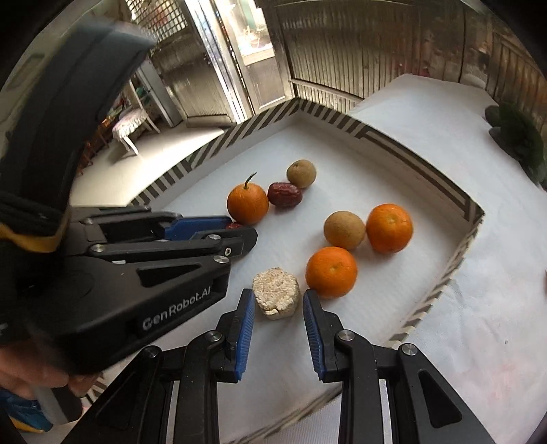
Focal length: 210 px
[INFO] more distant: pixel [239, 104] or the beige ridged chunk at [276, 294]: pixel [239, 104]
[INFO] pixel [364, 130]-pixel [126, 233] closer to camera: pixel [126, 233]
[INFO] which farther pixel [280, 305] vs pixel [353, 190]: pixel [353, 190]
